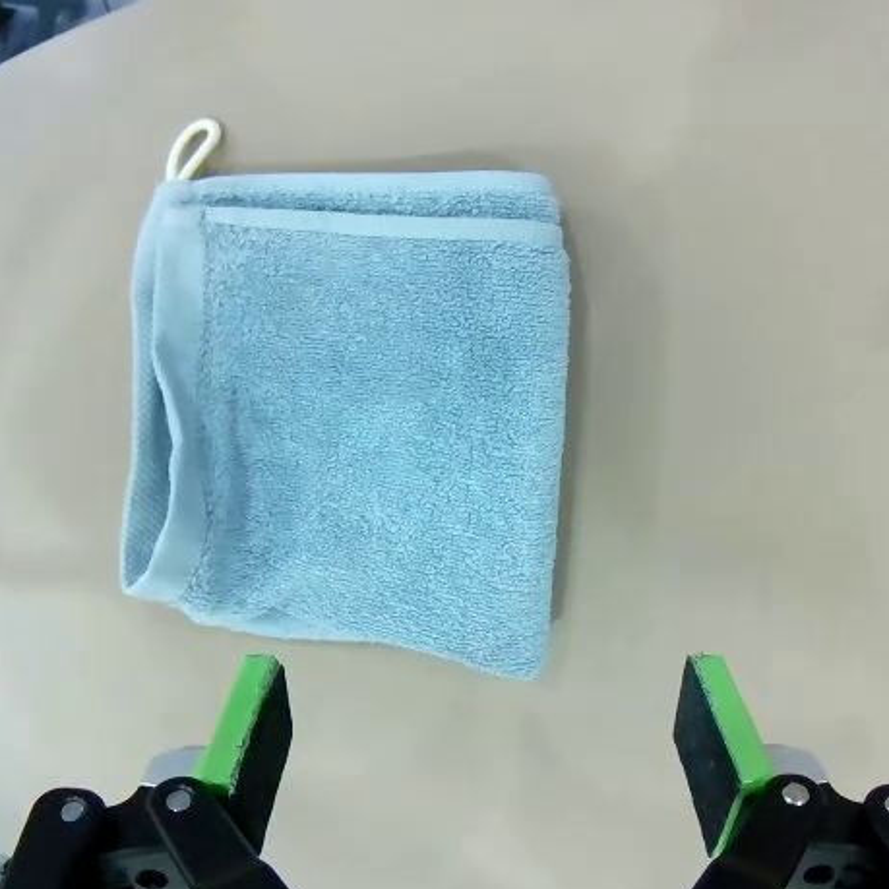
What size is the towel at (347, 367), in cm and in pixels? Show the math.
Real size ≈ 18.5 cm
Endpoints: (337, 639), (355, 174)
Size in the image = √((355 - 337)² + (639 - 174)²) = 465 px
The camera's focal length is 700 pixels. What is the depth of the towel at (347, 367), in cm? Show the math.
Distance = focal length · real size / size in the image = 700 · 18.5 / 465 = 27.8 cm
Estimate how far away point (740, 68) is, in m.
0.205
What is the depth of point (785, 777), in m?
0.099
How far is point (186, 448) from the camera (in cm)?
25.9
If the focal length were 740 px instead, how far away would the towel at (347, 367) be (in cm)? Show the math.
Distance = focal length · real size / size in the image = 740 · 18.5 / 465 = 29.4 cm
